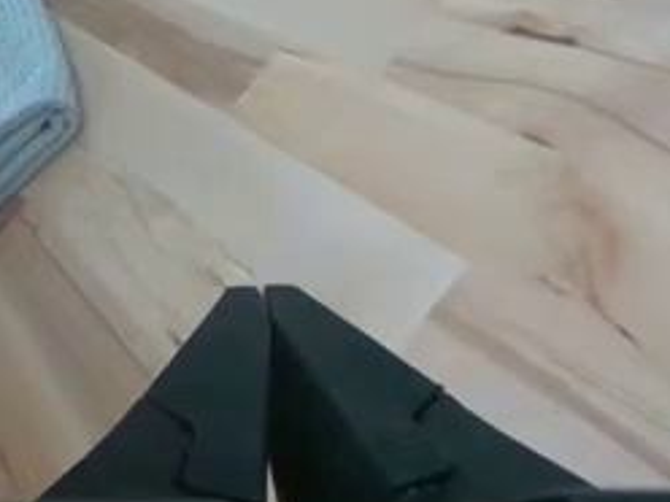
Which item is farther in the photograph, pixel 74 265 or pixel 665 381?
pixel 74 265

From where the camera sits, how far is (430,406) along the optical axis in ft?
0.252

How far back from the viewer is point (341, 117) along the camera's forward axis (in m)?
0.342

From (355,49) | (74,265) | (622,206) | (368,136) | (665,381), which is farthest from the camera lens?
(74,265)

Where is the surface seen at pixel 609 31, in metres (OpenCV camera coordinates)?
(0.087, -0.072, 0.297)

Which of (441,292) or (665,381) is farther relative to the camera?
(441,292)

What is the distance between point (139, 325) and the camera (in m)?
0.342

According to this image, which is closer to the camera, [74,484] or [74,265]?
[74,484]

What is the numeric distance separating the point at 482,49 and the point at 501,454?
269 millimetres

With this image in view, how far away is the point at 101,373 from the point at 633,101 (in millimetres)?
211

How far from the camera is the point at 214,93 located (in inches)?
15.53

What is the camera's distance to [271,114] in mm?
365

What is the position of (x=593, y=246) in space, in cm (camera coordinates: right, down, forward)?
(7.0, -0.2, 26.1)

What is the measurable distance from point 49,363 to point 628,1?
256 millimetres

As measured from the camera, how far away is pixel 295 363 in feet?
0.281

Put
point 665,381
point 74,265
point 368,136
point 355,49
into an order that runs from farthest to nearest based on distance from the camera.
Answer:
point 74,265 > point 355,49 > point 368,136 > point 665,381

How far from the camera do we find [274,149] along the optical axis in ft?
1.158

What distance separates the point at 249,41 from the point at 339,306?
0.161 meters

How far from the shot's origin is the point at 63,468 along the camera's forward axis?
0.324 metres

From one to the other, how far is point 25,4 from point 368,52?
270 millimetres

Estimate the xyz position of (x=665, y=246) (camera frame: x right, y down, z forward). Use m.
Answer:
(0.085, -0.002, 0.251)

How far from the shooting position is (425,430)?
0.072 meters

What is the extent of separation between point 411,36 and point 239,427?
11.57 inches
